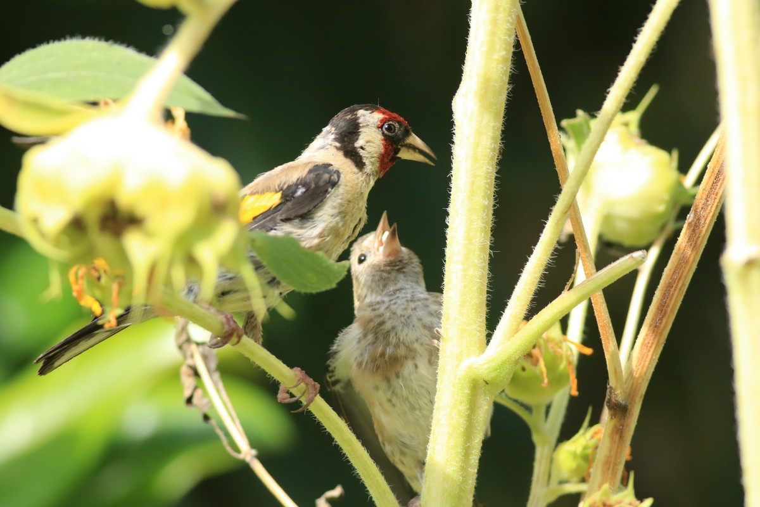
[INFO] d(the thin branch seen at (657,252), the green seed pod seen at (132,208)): 24 centimeters
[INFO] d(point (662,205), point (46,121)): 27 centimeters
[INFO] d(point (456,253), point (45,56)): 11 centimeters
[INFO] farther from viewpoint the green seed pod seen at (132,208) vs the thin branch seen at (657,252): The thin branch
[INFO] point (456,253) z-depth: 34 centimeters
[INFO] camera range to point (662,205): 48 centimeters
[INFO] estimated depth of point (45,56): 31 centimeters
